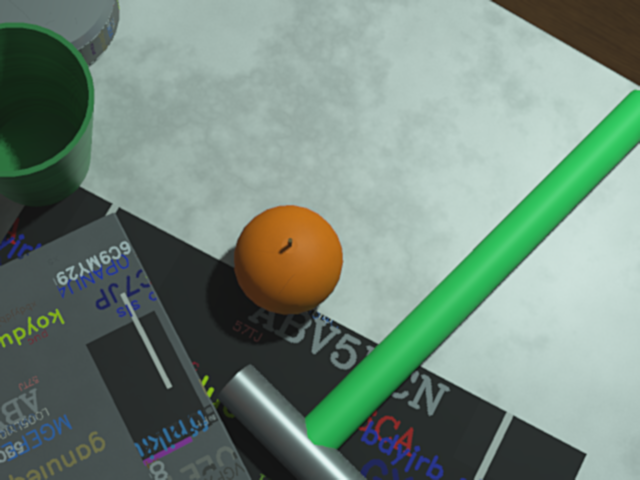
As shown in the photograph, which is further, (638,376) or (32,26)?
(638,376)

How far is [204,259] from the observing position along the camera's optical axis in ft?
2.450

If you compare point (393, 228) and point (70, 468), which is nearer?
point (70, 468)

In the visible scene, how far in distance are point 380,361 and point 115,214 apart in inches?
6.80

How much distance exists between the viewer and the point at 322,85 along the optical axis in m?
0.782

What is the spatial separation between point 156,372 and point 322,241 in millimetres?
117

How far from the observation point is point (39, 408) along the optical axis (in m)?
0.692

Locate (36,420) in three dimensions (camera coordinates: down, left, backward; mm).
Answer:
(98, 154, -690)

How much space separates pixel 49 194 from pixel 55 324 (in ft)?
0.249

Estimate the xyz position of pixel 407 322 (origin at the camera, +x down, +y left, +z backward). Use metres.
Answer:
(0.047, -0.050, -0.719)

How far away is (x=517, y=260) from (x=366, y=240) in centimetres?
9.0

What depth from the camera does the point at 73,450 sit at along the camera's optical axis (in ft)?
2.251

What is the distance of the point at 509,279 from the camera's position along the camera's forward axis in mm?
752

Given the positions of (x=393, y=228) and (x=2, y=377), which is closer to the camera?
(x=2, y=377)

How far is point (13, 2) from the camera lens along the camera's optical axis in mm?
750

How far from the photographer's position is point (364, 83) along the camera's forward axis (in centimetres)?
78.4

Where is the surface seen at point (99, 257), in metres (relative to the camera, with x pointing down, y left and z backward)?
(0.010, 0.125, -0.718)

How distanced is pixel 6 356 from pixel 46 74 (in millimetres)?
162

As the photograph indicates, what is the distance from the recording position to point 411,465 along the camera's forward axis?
718mm

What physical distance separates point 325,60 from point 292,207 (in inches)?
4.83

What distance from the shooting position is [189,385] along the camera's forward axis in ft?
2.294
